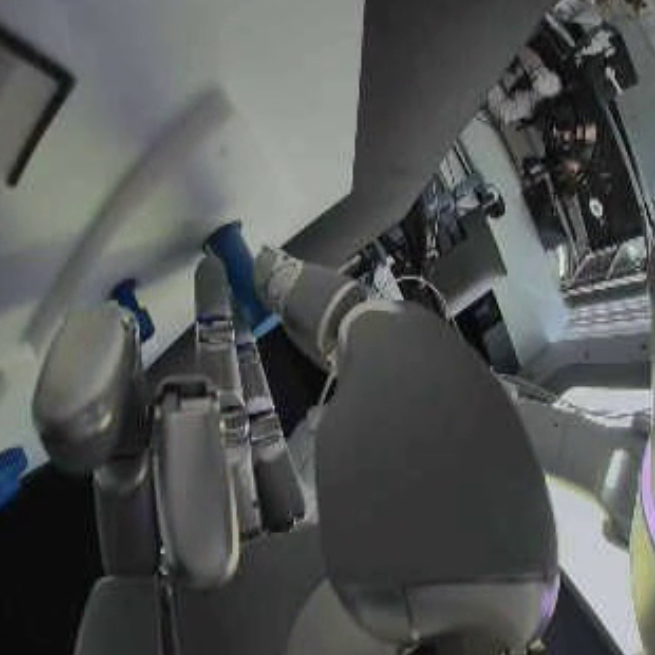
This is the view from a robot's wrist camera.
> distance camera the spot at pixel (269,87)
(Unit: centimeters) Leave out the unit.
7.8
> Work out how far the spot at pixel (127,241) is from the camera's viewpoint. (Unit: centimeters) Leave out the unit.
8.2
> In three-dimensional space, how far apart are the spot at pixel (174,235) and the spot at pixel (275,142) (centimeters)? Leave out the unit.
5.0
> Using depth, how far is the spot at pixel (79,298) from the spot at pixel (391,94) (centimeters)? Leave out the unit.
16.0
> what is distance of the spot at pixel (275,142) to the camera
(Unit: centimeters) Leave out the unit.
10.5
